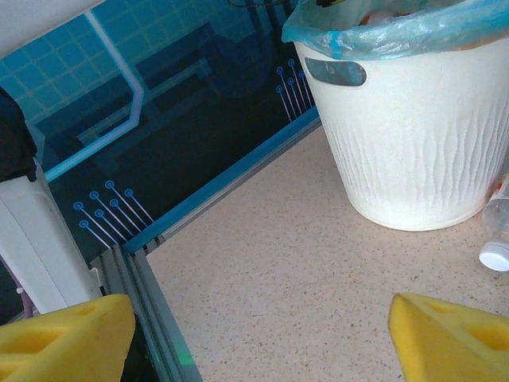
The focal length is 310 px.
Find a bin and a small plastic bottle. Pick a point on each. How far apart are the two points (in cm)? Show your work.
Bin: pixel (417, 131), depth ≈ 32.5 cm
Small plastic bottle: pixel (494, 256), depth ≈ 34.5 cm
Offset in the image plane ≈ 16.7 cm
Depth offset = 34.5 - 32.5 = 2.0 cm
Total distance = sqrt(offset in the image plane^2 + depth offset^2) = sqrt(16.7^2 + 2.0^2) = 16.8 cm
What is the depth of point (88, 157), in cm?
60.1
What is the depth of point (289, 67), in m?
0.75
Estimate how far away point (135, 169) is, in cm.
65.8
